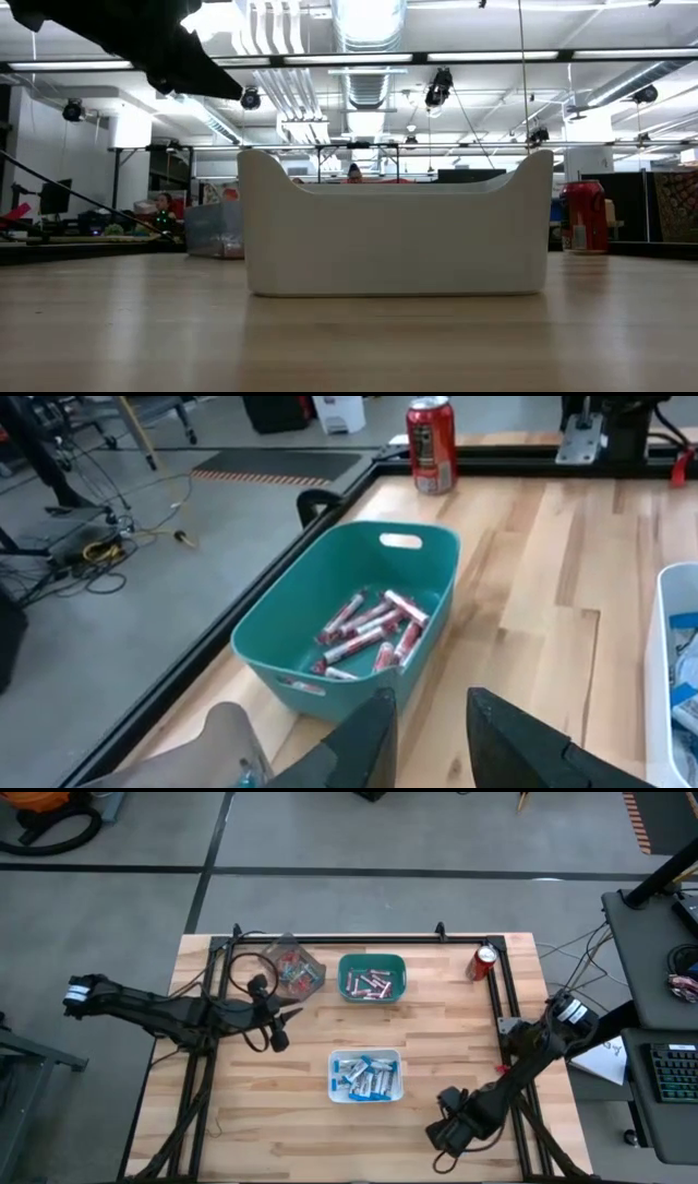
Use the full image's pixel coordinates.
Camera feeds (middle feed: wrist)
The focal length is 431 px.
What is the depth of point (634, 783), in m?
0.061
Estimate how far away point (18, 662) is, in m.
2.001
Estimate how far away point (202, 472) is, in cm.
352.2
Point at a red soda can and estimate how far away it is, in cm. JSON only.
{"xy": [428, 441], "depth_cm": 58.0}
